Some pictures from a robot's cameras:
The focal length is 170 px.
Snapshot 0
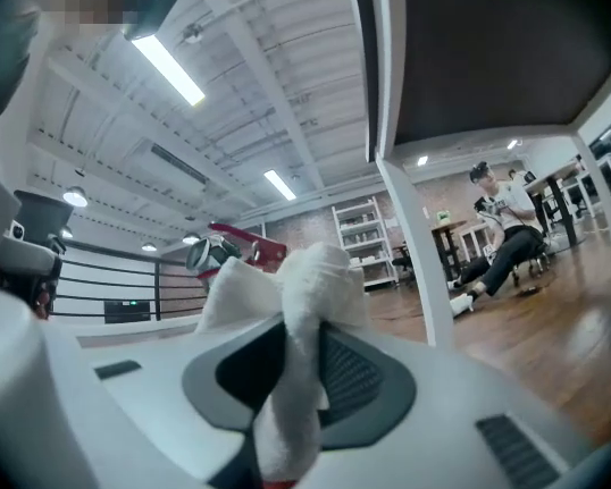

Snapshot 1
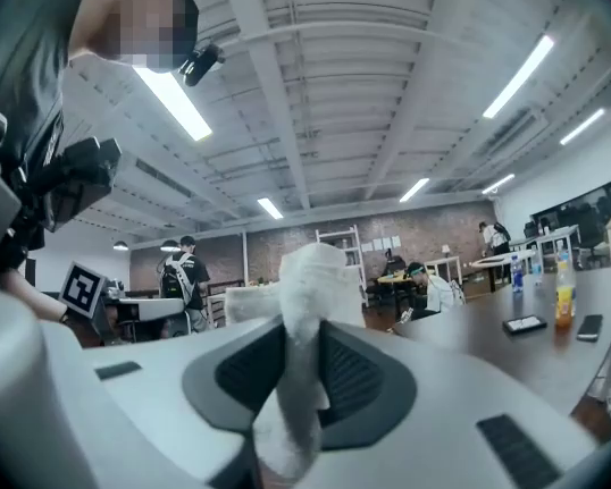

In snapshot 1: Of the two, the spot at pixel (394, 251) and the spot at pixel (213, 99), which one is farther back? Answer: The spot at pixel (394, 251)
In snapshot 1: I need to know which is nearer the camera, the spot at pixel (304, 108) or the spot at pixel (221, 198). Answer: The spot at pixel (304, 108)
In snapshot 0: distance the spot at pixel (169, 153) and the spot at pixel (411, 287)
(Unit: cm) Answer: Around 467 cm
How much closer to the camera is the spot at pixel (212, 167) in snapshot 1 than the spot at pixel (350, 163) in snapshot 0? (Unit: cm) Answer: 115 cm
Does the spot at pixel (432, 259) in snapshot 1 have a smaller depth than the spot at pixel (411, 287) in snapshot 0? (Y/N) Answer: N
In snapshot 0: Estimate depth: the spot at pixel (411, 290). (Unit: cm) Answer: Around 212 cm
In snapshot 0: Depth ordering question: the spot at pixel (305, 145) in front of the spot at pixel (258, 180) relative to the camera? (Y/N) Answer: Y
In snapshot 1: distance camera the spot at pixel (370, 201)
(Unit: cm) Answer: Around 421 cm
